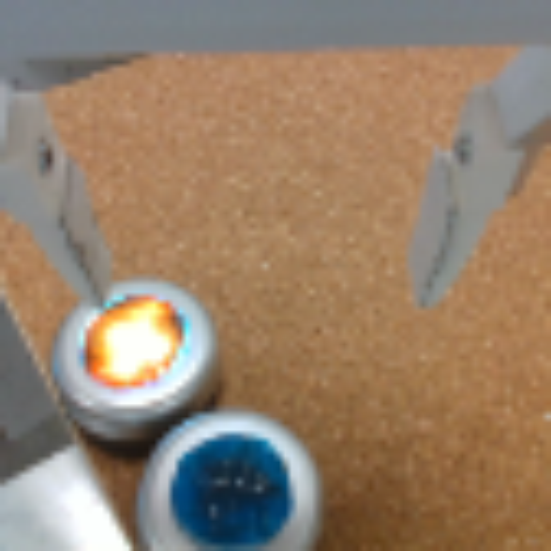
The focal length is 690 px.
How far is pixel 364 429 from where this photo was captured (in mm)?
302

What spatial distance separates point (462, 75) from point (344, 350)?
0.726ft

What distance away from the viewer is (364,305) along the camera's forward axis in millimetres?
341

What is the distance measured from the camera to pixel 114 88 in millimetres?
432

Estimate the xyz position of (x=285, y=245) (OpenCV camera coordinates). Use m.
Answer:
(0.002, -0.016, 0.362)

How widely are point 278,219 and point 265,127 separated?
7.3 cm

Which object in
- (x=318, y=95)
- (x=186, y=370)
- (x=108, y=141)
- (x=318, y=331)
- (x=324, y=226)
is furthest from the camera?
(x=318, y=95)

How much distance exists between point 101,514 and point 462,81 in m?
0.43

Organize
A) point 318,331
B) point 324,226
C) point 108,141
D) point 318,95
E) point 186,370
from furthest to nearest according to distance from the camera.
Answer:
point 318,95, point 108,141, point 324,226, point 318,331, point 186,370

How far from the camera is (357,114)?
42.3cm

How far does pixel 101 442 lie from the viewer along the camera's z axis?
0.971 feet

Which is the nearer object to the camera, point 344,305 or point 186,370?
point 186,370

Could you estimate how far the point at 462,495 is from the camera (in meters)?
0.29

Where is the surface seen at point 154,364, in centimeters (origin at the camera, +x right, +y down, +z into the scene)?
(-5.1, 3.5, 27.4)

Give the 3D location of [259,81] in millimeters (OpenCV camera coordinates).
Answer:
(-14, -124, 439)

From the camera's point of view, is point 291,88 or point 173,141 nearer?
point 173,141

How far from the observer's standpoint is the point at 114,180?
0.39 meters

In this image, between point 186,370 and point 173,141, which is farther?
point 173,141

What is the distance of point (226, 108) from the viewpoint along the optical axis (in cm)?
42.4

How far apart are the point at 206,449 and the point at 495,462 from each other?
126mm

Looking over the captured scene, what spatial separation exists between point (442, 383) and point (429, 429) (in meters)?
0.02

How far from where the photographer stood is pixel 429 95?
1.424 feet

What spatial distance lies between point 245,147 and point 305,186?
46mm
